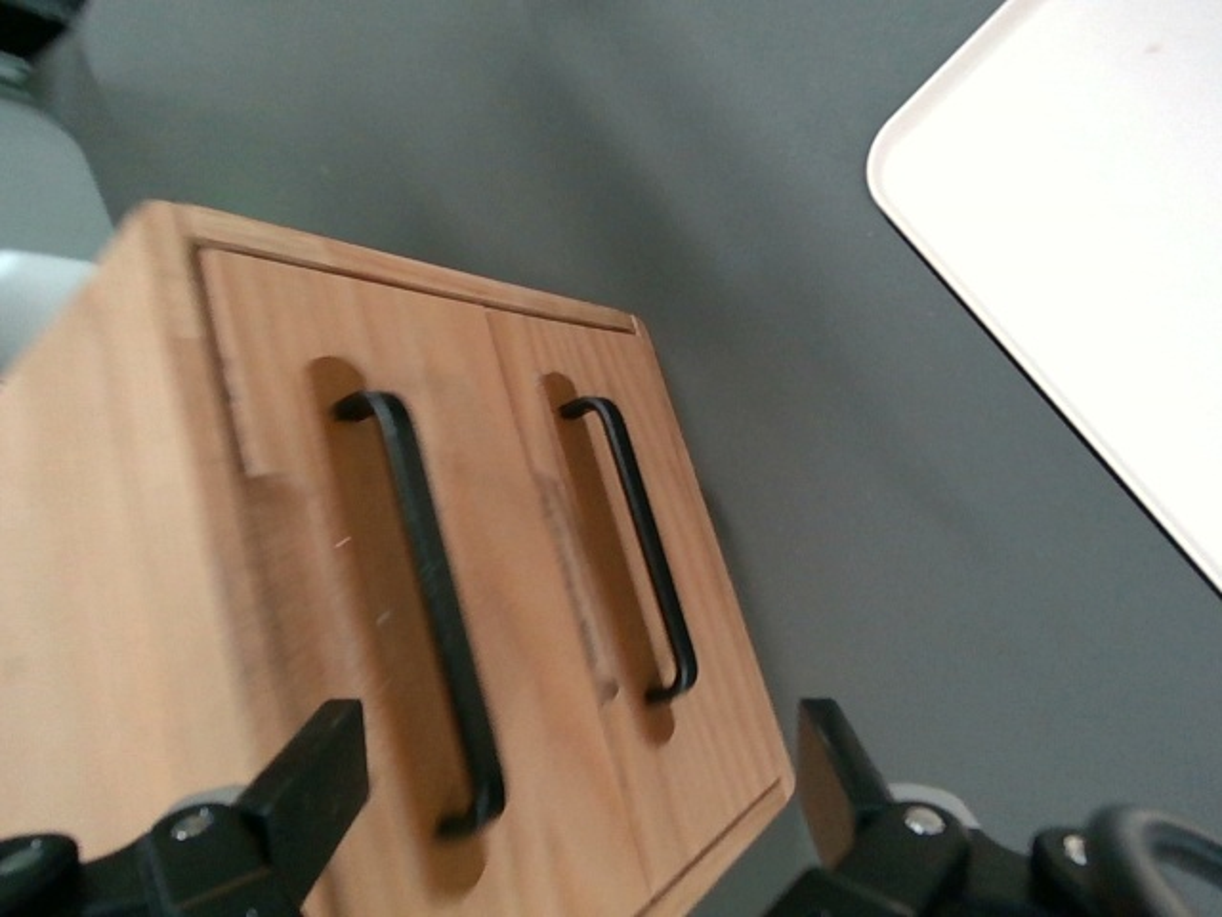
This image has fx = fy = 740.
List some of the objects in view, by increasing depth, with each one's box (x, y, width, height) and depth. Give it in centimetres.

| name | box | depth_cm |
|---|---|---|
| wooden cabinet | [0, 204, 792, 713] | 22.1 |
| white tray | [869, 0, 353, 588] | 37.7 |

